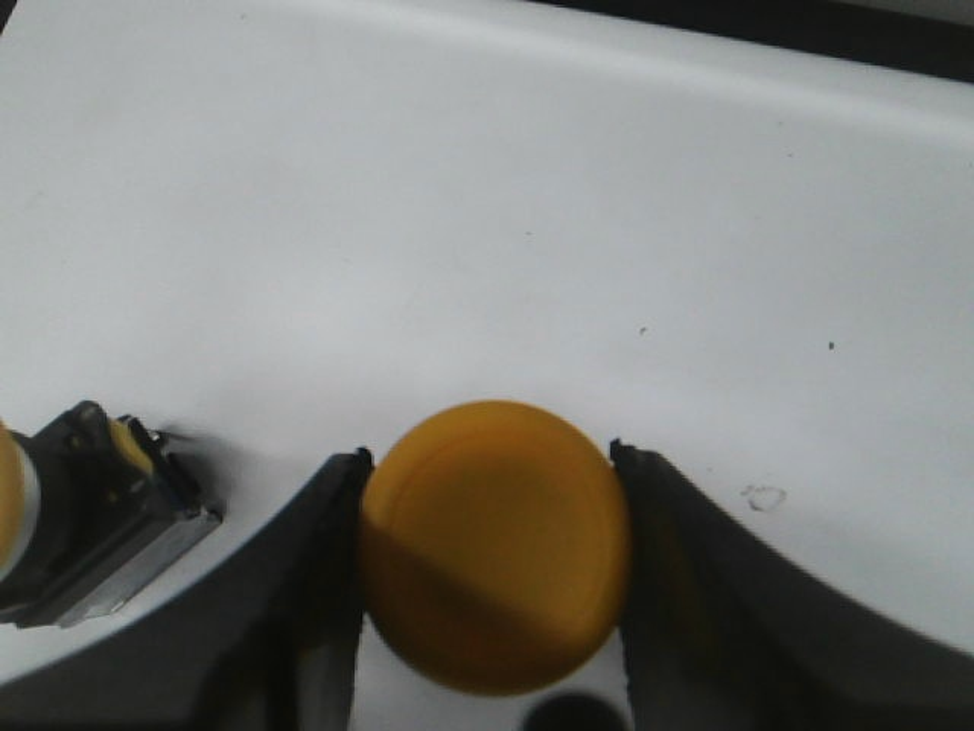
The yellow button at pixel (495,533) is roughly 3.7 centimetres across.
